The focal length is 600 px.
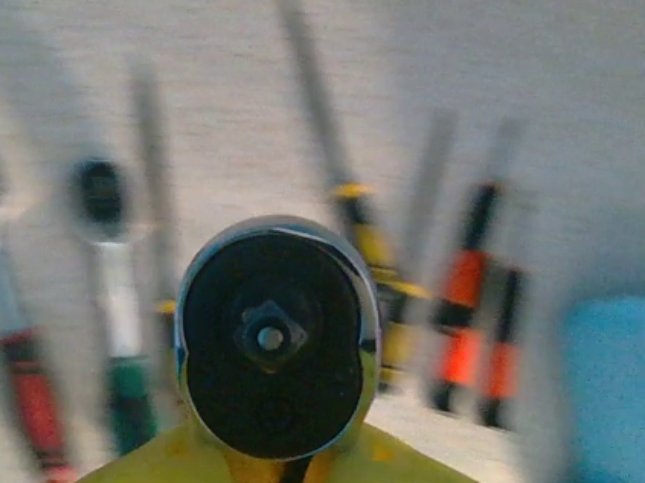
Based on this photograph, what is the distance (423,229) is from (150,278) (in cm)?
15.5

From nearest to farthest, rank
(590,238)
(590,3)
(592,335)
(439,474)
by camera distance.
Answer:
(439,474), (592,335), (590,238), (590,3)

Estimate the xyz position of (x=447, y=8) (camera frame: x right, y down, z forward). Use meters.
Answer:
(0.076, -0.143, 0.371)

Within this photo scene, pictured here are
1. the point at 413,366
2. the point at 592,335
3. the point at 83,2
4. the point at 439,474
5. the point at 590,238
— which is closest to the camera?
the point at 439,474

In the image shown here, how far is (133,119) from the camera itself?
27.4 centimetres

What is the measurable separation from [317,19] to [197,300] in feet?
0.930

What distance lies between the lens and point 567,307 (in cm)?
38.0

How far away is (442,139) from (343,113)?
66mm

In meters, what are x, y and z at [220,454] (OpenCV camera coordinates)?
(-0.014, 0.028, 0.078)

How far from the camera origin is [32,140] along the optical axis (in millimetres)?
252

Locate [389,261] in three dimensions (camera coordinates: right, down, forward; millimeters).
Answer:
(36, 11, 325)

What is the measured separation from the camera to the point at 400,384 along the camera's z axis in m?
0.319

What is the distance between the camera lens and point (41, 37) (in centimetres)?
26.0

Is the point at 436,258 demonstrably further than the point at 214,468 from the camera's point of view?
Yes

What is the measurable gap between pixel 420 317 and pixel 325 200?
0.083 meters

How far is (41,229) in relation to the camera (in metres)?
0.249

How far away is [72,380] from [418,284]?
185 mm

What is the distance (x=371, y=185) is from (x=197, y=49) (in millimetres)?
116

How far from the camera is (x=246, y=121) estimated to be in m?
0.300

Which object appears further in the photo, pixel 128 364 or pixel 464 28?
pixel 464 28

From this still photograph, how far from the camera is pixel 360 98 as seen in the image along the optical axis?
333 mm

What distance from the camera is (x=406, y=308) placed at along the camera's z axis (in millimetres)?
315
